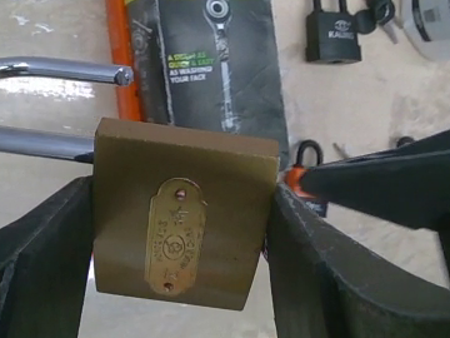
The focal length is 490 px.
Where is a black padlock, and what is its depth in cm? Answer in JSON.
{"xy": [333, 24], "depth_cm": 47.2}
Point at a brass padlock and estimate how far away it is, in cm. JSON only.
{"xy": [184, 214], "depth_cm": 13.5}
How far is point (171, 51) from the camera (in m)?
0.33
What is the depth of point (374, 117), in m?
0.53
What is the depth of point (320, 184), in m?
0.21
